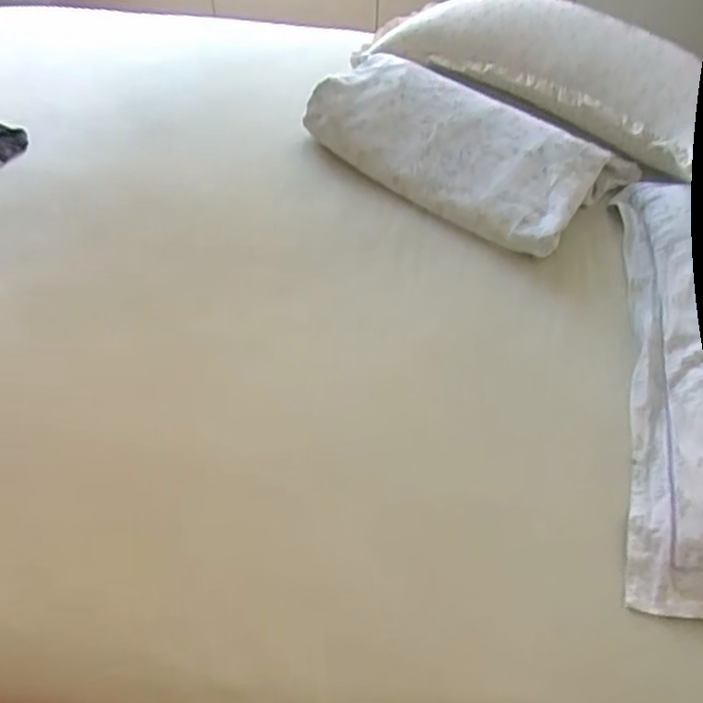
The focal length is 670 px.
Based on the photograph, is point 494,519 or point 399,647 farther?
point 494,519

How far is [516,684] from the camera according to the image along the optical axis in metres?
0.675

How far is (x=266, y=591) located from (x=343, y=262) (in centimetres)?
66.7

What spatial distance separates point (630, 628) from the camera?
702 mm

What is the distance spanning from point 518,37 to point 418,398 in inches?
29.41

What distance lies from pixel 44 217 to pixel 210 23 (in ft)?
2.357

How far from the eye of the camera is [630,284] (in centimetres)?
103.7

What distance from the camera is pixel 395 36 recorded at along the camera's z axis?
55.95 inches

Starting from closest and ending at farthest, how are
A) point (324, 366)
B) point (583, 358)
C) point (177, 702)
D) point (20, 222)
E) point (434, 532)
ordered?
point (177, 702) → point (434, 532) → point (583, 358) → point (324, 366) → point (20, 222)

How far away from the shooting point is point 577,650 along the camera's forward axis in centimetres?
69.2

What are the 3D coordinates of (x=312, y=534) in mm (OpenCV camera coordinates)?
(-45, 211, 775)

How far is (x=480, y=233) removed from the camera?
3.597 feet

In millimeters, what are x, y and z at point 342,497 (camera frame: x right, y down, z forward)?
(-10, 176, 806)

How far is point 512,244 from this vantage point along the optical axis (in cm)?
106.4

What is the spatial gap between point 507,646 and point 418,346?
461 mm

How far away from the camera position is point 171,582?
0.735 metres

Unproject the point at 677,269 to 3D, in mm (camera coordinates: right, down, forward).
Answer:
(493, -124, 1014)

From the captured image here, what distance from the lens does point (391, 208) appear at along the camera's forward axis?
1186 mm

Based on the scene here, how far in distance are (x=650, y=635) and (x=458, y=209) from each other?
0.686m

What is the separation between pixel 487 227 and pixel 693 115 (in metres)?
0.376

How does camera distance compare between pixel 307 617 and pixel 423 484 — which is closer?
pixel 307 617

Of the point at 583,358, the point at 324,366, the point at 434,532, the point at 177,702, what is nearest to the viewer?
the point at 177,702

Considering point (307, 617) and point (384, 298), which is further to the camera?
point (384, 298)
